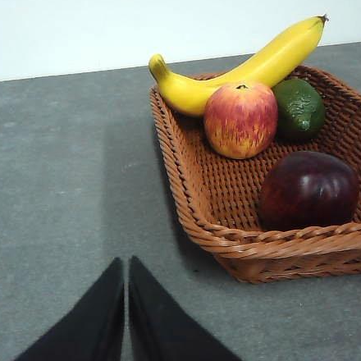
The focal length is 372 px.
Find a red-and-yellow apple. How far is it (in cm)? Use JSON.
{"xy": [240, 120], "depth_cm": 33.8}
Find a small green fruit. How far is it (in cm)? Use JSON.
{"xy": [299, 107], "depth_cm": 35.7}
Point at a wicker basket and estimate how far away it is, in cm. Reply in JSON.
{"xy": [268, 248], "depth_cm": 20.4}
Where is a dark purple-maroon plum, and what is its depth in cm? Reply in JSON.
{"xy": [307, 190], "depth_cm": 24.5}
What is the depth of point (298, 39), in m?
0.387
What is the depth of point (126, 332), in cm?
23.6
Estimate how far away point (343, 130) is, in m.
0.351
